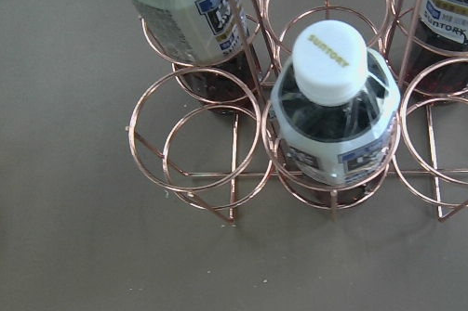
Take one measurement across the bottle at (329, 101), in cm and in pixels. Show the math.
True span ≈ 6.0 cm
Opposite edges: (278, 77), (392, 130)
Apparent span = sqrt((392 - 278)^2 + (130 - 77)^2) = 126 px
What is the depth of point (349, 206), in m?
0.365
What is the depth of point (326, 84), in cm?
16.9
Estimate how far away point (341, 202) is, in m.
0.365
